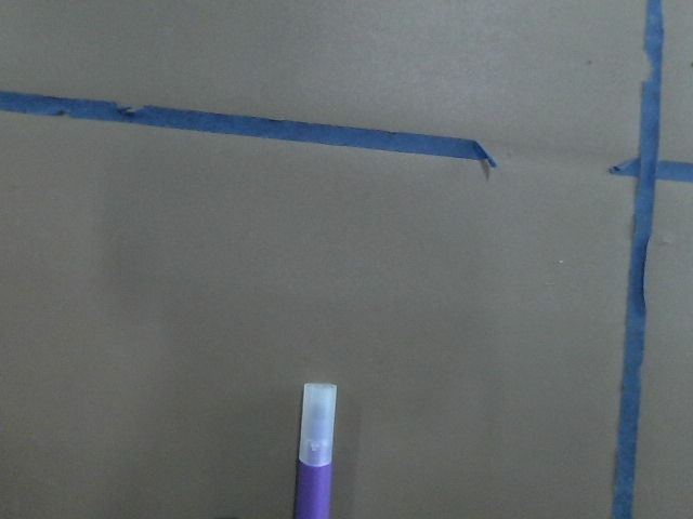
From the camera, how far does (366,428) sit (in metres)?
0.25

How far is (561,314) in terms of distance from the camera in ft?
0.83

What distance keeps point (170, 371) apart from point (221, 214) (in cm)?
8.1

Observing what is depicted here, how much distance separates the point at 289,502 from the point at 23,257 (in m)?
0.18

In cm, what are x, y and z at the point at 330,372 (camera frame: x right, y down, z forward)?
(-0.8, 5.7, 24.8)

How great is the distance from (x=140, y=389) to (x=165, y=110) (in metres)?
0.14

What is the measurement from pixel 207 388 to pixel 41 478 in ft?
0.30

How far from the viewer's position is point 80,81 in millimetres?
253

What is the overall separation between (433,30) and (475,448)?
0.21 metres

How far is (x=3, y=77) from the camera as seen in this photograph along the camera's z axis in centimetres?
25.2

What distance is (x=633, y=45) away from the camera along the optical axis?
261 mm

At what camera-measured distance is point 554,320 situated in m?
0.25

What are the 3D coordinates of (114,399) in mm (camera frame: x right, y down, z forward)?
(-114, 70, 245)

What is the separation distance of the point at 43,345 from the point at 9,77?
0.14 meters

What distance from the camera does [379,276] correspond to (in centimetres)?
25.2

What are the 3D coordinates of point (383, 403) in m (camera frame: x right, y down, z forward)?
(0.018, 0.073, 0.248)

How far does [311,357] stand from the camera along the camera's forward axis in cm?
24.9

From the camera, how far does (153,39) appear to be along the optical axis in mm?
255
